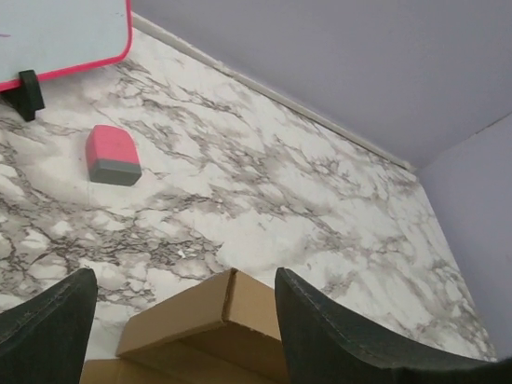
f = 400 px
Question: If the gripper must move toward the pink eraser, should it shift right or left in this view?
Answer: left

Question: Bucketing x into two bins where bin 0 is the left half, which does the pink eraser fall in, column 0 or column 1?
Answer: column 0

